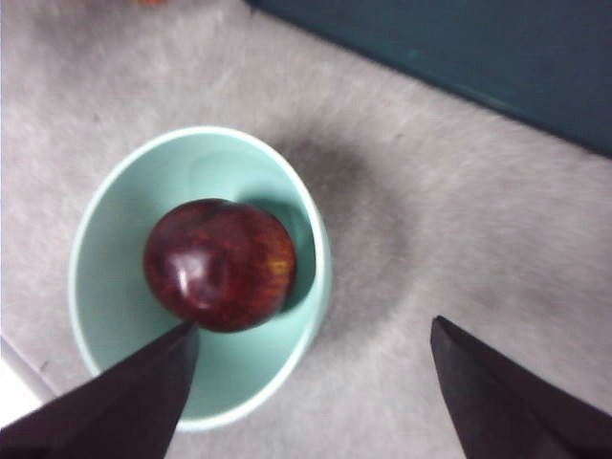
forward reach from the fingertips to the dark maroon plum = 47 mm.
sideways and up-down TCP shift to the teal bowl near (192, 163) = 58 mm left; 27 mm up.
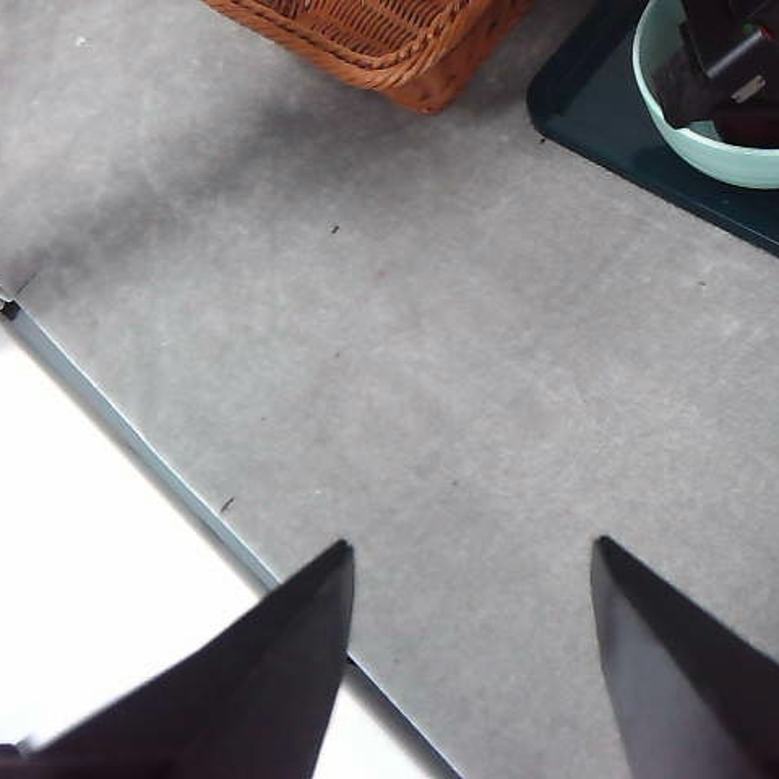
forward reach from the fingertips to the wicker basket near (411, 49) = 276 mm.
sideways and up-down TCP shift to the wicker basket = 28 mm left; 95 mm up.
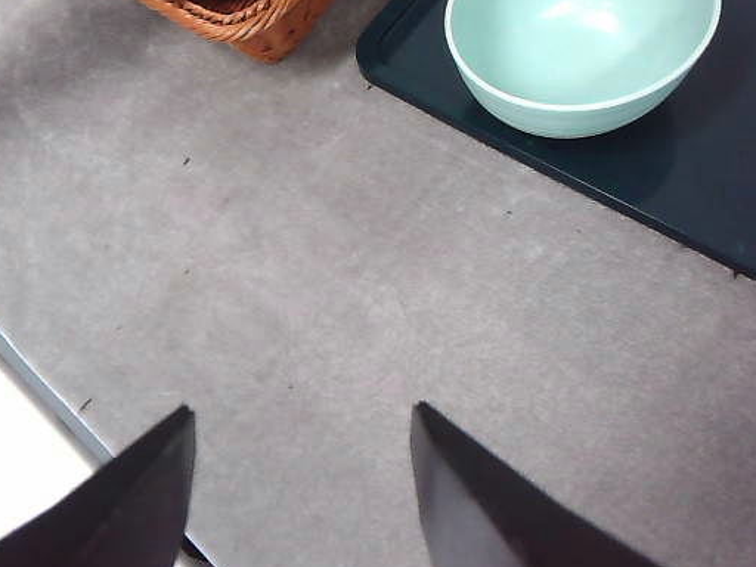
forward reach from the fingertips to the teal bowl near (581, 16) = 287 mm.
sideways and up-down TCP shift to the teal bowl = 154 mm right; 67 mm up.
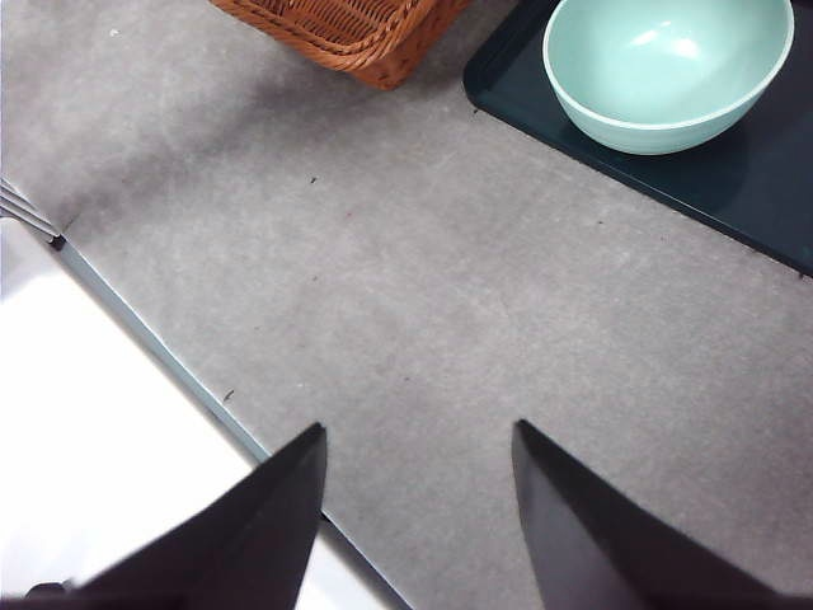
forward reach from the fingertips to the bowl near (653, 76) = 274 mm.
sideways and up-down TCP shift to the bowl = 144 mm right; 74 mm up.
